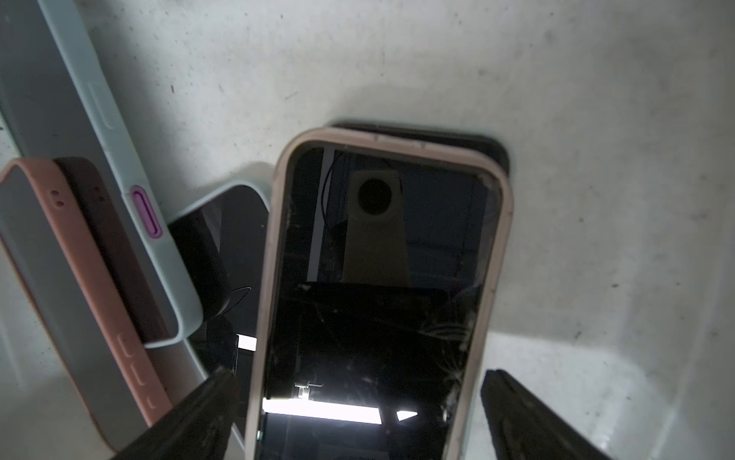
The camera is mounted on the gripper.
Which way should I jog the tool to line it up with the pink-cased phone near 116,331, left or right?

Left!

how far till the fingertips are even with the pink-cased phone near 116,331
Use metres.

Looks like 0.021 m.

